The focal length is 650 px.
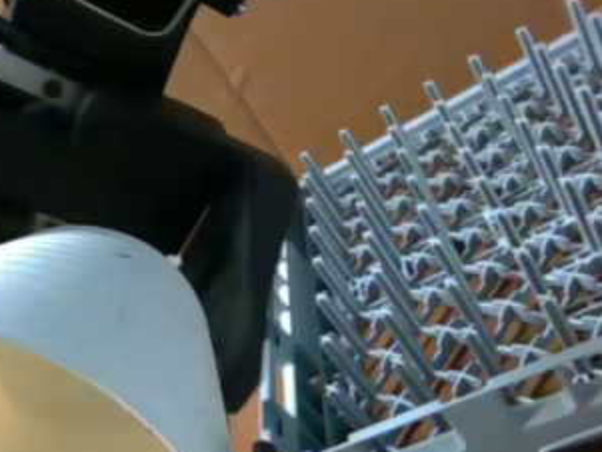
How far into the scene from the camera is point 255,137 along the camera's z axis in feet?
2.917

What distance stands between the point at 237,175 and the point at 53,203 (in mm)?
57

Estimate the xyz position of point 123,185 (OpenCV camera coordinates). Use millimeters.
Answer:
(-54, -12, 194)

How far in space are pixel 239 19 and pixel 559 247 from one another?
0.461 m

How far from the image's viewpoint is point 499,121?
732 millimetres

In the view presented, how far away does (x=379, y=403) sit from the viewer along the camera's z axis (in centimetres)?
55.9

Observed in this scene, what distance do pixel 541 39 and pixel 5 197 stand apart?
788 mm

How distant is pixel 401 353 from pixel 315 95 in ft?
1.363

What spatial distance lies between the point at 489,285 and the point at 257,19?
43.5cm

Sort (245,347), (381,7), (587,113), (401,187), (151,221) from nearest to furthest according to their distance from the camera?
(245,347), (151,221), (587,113), (401,187), (381,7)

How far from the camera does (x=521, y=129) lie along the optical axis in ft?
2.037

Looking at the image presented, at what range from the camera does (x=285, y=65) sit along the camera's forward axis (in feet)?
2.756

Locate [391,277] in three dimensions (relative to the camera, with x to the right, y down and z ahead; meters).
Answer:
(0.084, 0.050, 0.642)

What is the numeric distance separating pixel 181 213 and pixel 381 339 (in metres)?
0.439

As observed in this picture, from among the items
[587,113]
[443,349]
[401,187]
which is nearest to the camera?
[443,349]

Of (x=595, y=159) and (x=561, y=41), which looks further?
(x=561, y=41)

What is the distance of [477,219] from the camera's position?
642 mm

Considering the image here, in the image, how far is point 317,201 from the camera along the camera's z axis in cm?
73.6

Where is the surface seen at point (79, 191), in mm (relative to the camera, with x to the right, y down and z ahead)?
(-68, -11, 192)

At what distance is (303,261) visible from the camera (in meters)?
0.699

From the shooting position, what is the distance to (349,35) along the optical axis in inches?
32.53

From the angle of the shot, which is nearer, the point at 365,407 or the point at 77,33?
the point at 77,33
